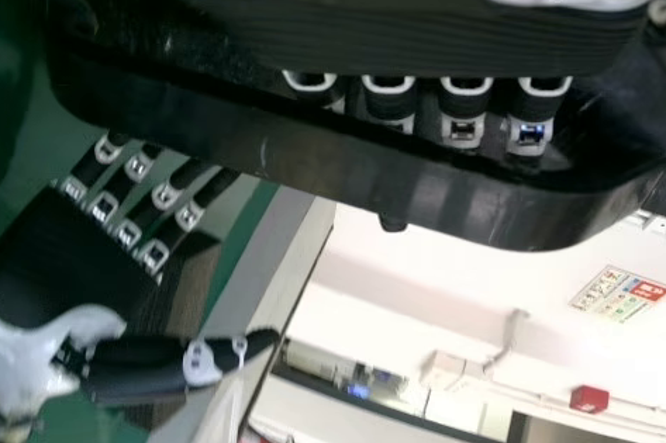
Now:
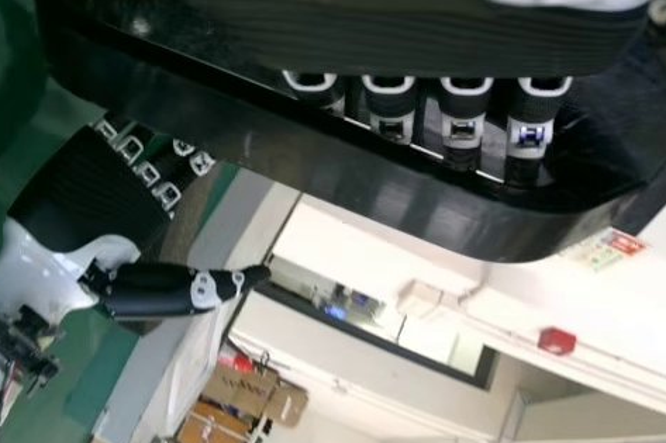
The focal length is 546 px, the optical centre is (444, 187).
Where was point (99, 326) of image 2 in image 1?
[107, 421]
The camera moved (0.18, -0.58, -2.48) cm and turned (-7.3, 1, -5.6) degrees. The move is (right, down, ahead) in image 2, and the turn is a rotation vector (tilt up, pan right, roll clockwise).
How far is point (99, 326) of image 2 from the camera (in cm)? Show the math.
Same point in image 1: (107, 421)
Lens distortion: too large to triangulate
Depth ~ 46.6 cm
